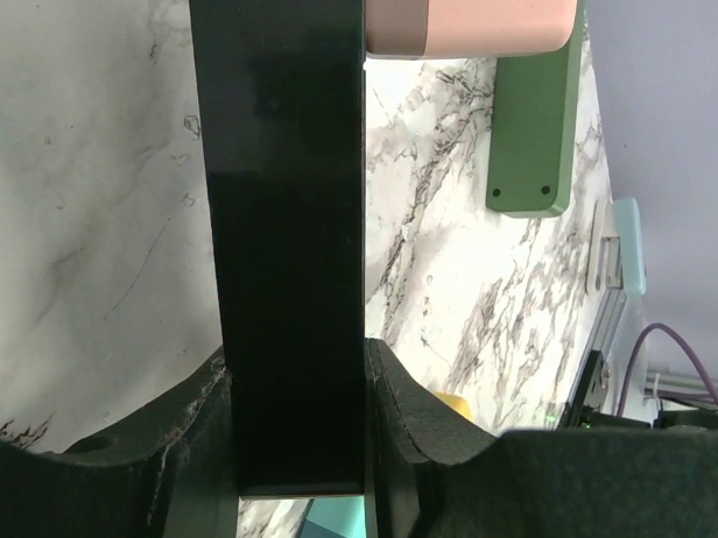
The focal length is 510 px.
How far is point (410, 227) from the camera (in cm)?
27.3
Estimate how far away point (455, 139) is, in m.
0.304
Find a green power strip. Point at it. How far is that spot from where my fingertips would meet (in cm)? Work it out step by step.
Where the fingertips would meet: at (307, 349), depth ≈ 14.9 cm
Green power strip: at (535, 93), depth ≈ 32.3 cm
Ahead = object depth − fingertip depth = 32.3 − 14.9 = 17.4 cm
Right of the fingertips ≈ 13.8 cm
Down from the fingertips ≈ -14.2 cm
Straight-line distance = √(ahead² + right² + down²) = √(17.4² + 13.8² + (-14.2)²) = 26.4 cm
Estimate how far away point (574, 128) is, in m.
0.325
